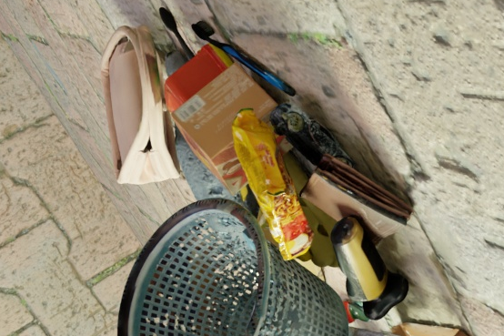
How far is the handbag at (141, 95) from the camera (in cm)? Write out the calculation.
Edge pixels: (122, 26), (150, 183)
Physical span ≈ 21.1 cm
Apparent span = √((150 − 122)² + (183 − 26)²) = 159 px
Focal length ≈ 830 px
Distance = focal length × physical span / apparent span = 830 × 21.1 / 159 = 110.1 cm
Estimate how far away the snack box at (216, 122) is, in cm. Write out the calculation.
Edge pixels: (164, 88), (245, 177)
Physical span ≈ 13.2 cm
Apparent span = √((245 − 164)² + (177 − 88)²) = 120 px
Distance = focal length × physical span / apparent span = 830 × 13.2 / 120 = 91.3 cm
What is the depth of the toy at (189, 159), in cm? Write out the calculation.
Edge pixels: (175, 51), (253, 214)
Physical span ≈ 24.7 cm
Apparent span = √((253 − 175)² + (214 − 51)²) = 181 px
Distance = focal length × physical span / apparent span = 830 × 24.7 / 181 = 113.3 cm
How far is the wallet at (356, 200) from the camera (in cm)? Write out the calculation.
Edge pixels: (310, 173), (398, 230)
Physical span ≈ 10.2 cm
Apparent span = √((398 − 310)² + (230 − 173)²) = 105 px
Distance = focal length × physical span / apparent span = 830 × 10.2 / 105 = 80.6 cm
